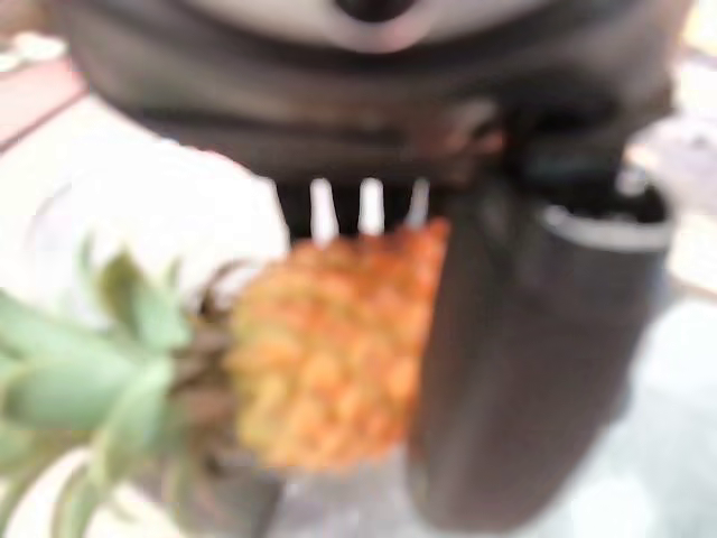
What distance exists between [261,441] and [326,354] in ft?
0.112

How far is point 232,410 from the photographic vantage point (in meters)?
0.117

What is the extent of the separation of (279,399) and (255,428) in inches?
0.47

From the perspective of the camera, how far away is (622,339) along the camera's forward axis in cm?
6.5

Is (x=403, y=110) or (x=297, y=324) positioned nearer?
(x=403, y=110)

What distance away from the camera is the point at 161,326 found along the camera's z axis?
12.9 cm

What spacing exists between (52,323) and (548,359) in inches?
6.31

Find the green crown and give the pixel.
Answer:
(78,392)

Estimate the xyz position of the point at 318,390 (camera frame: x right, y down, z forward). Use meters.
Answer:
(-0.019, 0.036, 0.112)

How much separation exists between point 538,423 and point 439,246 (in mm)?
65

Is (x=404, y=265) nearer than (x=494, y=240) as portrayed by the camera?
No

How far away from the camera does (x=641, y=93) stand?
0.048m

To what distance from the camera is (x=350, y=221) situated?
138mm

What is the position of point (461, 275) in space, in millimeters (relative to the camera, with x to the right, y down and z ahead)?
(20, -2, 78)

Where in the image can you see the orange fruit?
(326, 353)

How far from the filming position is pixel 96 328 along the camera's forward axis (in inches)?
5.11

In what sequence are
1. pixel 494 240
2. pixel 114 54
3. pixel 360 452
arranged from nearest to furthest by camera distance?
1. pixel 114 54
2. pixel 494 240
3. pixel 360 452

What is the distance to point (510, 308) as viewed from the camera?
69 mm

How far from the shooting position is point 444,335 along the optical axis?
0.086m
